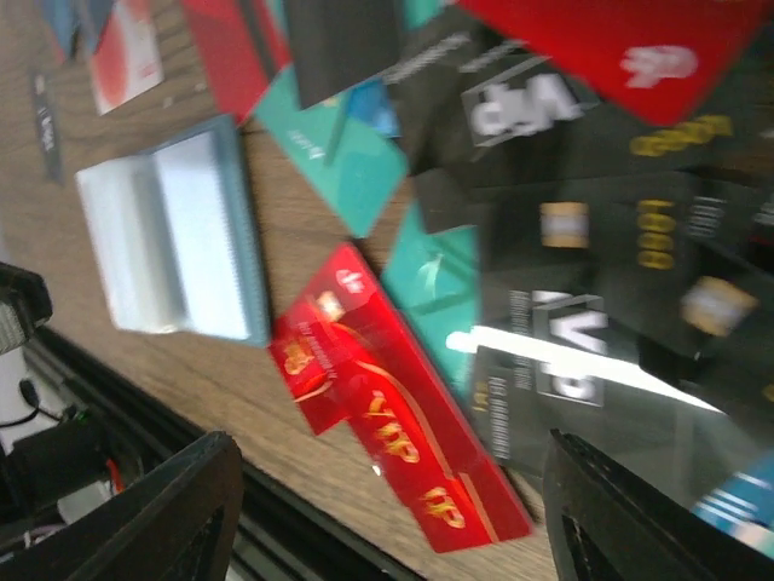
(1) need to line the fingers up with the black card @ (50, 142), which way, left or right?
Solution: left
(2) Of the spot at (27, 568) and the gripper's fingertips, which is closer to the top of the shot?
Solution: the gripper's fingertips
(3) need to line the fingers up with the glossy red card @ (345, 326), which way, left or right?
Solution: left
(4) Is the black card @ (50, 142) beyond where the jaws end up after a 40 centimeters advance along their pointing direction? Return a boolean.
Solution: false
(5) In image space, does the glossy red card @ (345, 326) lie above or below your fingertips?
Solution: above
